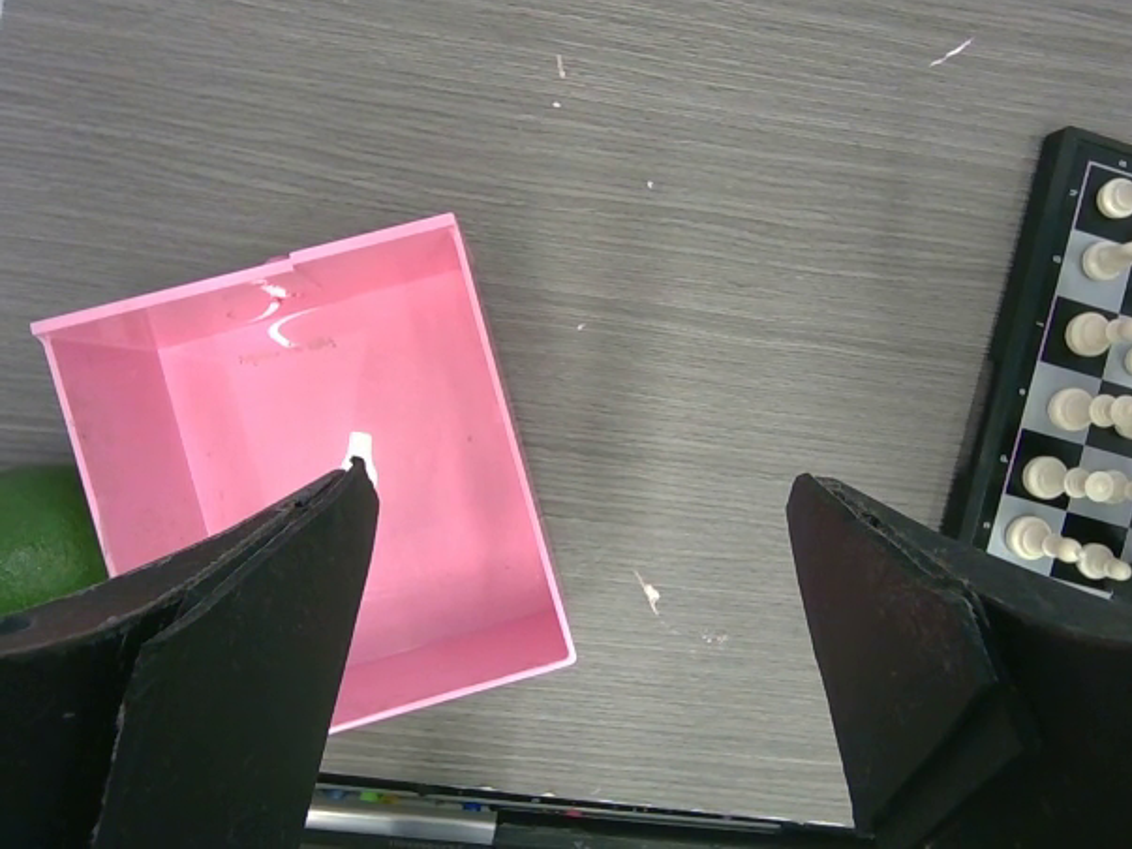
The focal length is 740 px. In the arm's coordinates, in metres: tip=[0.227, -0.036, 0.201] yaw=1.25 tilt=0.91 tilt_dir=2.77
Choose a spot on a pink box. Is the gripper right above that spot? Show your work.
Pink box: pixel (214, 393)
Where the gripper would land: (560, 456)
Error right in the image ≈ -0.152 m
Error up in the image ≈ 0.027 m
Image right, in the arm's axes = (cos(yaw), sin(yaw)) = (cos(1.25), sin(1.25)) = (0.315, 0.949)
Image up, in the arm's axes = (-sin(yaw), cos(yaw)) = (-0.949, 0.315)
Move = error right × image right + error up × image up = -0.152 × (0.315, 0.949) + 0.027 × (-0.949, 0.315) = (-0.074, -0.136) m
New position = tip + move = (0.227, -0.036) + (-0.074, -0.136) = (0.153, -0.172) m
Distance to move = √((-0.074)² + (-0.136)²) = 0.155 m
Lined up (within 0.02 m)? 0.155 ≥ 0.02, so no
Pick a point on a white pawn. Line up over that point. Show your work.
White pawn: pixel (1108, 258)
Where the gripper would land: (560, 456)
Error right in the image ≈ 0.248 m
Error up in the image ≈ 0.091 m
Image right, in the arm's axes = (cos(yaw), sin(yaw)) = (cos(1.25), sin(1.25)) = (0.315, 0.949)
Image up, in the arm's axes = (-sin(yaw), cos(yaw)) = (-0.949, 0.315)
Move = error right × image right + error up × image up = 0.248 × (0.315, 0.949) + 0.091 × (-0.949, 0.315) = (-0.008, 0.264) m
New position = tip + move = (0.227, -0.036) + (-0.008, 0.264) = (0.219, 0.228) m
Distance to move = √((-0.008)² + 0.264²) = 0.264 m
Already lined up (within 0.02 m)? 0.264 ≥ 0.02, so no
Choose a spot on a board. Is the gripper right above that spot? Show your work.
Board: pixel (1033, 365)
Where the gripper would land: (560, 456)
Error right in the image ≈ 0.214 m
Error up in the image ≈ 0.043 m
Image right, in the arm's axes = (cos(yaw), sin(yaw)) = (cos(1.25), sin(1.25)) = (0.315, 0.949)
Image up, in the arm's axes = (-sin(yaw), cos(yaw)) = (-0.949, 0.315)
Move = error right × image right + error up × image up = 0.214 × (0.315, 0.949) + 0.043 × (-0.949, 0.315) = (0.027, 0.217) m
New position = tip + move = (0.227, -0.036) + (0.027, 0.217) = (0.254, 0.181) m
Distance to move = √(0.027² + 0.217²) = 0.219 m
Lined up (within 0.02 m)? 0.219 ≥ 0.02, so no
